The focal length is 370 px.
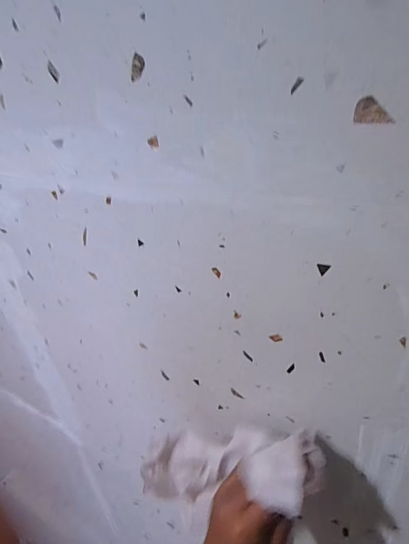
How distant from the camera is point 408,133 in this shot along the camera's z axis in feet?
0.715

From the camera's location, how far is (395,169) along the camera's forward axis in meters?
0.229

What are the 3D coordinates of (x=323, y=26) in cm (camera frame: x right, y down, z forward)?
(6.9, -14.2, 21.4)

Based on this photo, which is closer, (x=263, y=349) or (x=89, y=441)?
(x=263, y=349)

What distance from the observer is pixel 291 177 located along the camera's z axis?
26.7 cm

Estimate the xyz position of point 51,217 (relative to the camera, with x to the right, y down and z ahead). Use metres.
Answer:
(-0.185, -0.067, 0.449)

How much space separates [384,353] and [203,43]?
10.63 inches

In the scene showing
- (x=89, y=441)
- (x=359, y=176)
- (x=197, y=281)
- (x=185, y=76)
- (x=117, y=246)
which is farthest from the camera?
(x=89, y=441)

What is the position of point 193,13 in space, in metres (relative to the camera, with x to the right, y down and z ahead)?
(-0.007, -0.173, 0.248)

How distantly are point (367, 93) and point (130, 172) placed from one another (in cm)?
20.9

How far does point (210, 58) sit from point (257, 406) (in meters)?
0.348

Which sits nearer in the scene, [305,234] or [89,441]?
[305,234]

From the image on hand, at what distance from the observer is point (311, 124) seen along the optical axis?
0.243 m

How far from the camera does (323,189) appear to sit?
26.0 cm

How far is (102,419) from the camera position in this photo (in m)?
0.691

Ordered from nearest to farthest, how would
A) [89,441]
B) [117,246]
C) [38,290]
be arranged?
[117,246] → [38,290] → [89,441]

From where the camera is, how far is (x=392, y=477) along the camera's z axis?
14.28 inches

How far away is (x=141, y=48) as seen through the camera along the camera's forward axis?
280 mm

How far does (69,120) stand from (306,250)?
0.253 m

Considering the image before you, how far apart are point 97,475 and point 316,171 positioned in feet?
2.873

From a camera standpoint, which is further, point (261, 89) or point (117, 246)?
point (117, 246)

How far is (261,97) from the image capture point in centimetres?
25.1

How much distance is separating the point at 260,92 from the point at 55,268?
1.201 feet
